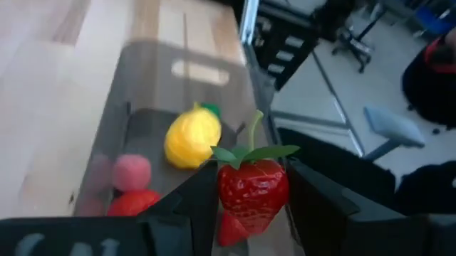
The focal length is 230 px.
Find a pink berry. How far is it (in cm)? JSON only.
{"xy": [132, 174], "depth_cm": 17.8}
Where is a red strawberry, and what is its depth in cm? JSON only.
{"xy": [233, 233], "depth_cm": 18.5}
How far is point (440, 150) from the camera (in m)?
2.37
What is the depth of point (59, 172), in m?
0.19
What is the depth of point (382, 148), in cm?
81.2
